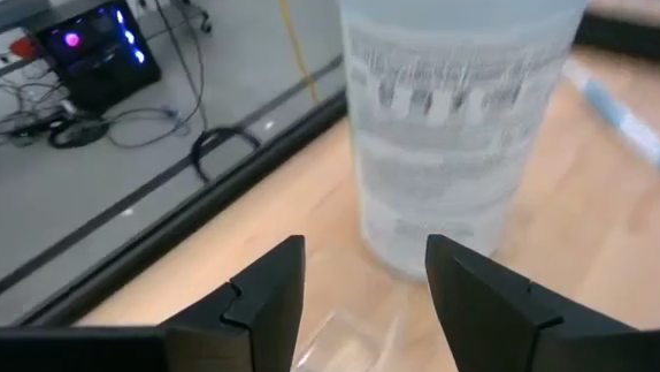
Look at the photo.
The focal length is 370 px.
Is the surface at [536, 221] less than 40 centimetres out from the lens? Write 1 for yes and 0 for no. 1
Is the white canister at [453, 109] less than 6.3 centimetres out from the lens? Write 1 for yes and 0 for no. 0
Is the surface at [417, 234] less than 8.8 centimetres out from the lens? Write 1 for yes and 0 for no. 0
Is the surface at [146, 22] less than 400 centimetres out from the lens? Write 1 for yes and 0 for no. 1
Is the surface at [573, 44] less than 32 centimetres out from the lens? Write 1 for yes and 0 for no. 0
Is the surface at [567, 184] less than 44 centimetres out from the lens? Write 1 for yes and 0 for no. 1
Depth estimate for the surface at [36, 211], please. Round it. Reply in plain English. The distance from the camera to the surface at [36, 211] comes out to 160 centimetres.
